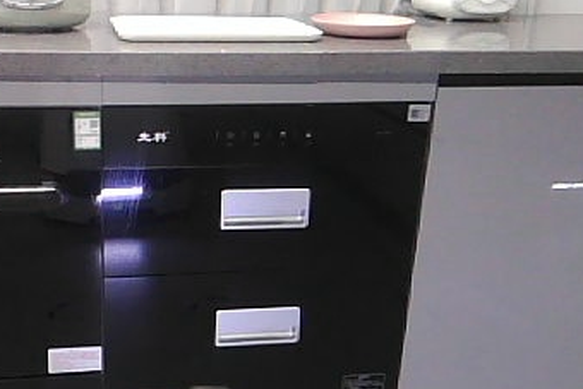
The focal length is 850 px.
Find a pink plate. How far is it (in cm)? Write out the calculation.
Pixel: (343, 23)
Edges: (316, 24), (412, 24)
Size in the image = 412 - 316 = 96 px
Real size ≈ 17.9 cm
Depth = focal length * real size / size in the image = 850 * 17.9 / 96 = 158.5 cm
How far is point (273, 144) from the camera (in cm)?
148.8
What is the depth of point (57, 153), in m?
1.428
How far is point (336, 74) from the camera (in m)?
1.448
